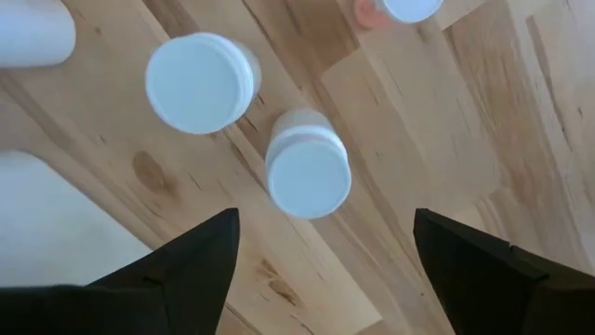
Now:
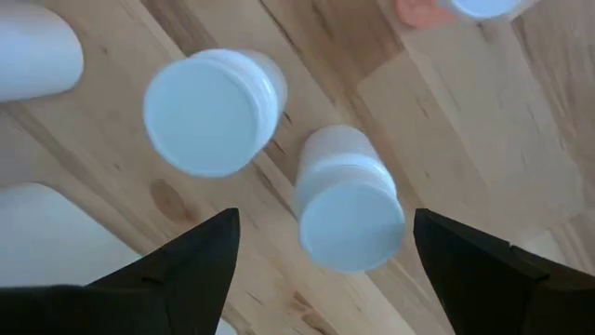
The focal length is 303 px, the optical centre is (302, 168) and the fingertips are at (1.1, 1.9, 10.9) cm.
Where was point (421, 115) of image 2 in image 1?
[373, 103]
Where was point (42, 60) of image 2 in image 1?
[42, 33]
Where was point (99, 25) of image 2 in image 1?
[93, 7]
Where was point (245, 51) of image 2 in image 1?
[227, 39]
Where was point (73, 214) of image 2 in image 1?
[57, 182]
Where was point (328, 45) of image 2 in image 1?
[297, 39]
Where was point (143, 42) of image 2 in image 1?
[134, 25]
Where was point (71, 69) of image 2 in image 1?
[64, 44]
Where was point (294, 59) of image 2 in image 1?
[267, 49]
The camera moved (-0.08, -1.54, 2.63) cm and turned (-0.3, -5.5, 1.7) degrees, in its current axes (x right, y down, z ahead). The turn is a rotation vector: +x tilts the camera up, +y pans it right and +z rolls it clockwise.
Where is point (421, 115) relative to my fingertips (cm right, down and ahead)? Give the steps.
Same point in image 1: (373, 103)
Lens distortion: small
Corrected for the turn = (373, 103) rotated by (0.3, 5.5, -1.7) degrees = (403, 97)
Parallax in x = 403 − 421 = -18 px
Pixels from centre = 403 − 302 = 101 px
Depth = (focal length × move right − pixels from centre × move ahead) ÷ parallax = (303 × (-0.08) − 101 × 2.63) ÷ (-18) = (-24.24 − 265.63) ÷ (-18) = -289.87 ÷ (-18) = 16.1 cm
Right of the camera = (x − centre x) × depth ÷ focal length = (421 − 302) × 16.1 ÷ 303 = 6.3 cm
Down from the camera = (y − centre y) × depth ÷ focal length = (115 − 168) × 16.1 ÷ 303 = -2.8 cm
From the fingertips = (right, down, depth) − fingertips = (6.3, -2.8, 16.1) − (1.1, 1.9, 10.9) = (5.2, -4.7, 5.2) cm
Between the fingers? no
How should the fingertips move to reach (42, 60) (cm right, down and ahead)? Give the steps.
Same point in image 1: (42, 33)
Lens distortion: small
Corrected for the turn = (42, 33) rotated by (0.3, 5.5, -1.7) degrees = (85, 48)
Parallax in x = 85 − 42 = 43 px
Pixels from centre = 85 − 302 = -217 px
Depth = (focal length × move right − pixels from centre × move ahead) ÷ parallax = (303 × (-0.08) − (-217) × 2.63) ÷ 43 = (-24.24 − (-570.71)) ÷ 43 = 546.47 ÷ 43 = 12.7 cm
Right of the camera ≈ -11.1 cm
Down from the camera ≈ -4.6 cm
From the fingertips = (right, down, depth) − fingertips = (-11.1, -4.6, 12.7) − (1.1, 1.9, 10.9) = (-12.2, -6.5, 1.8) cm
Between the fingers? no
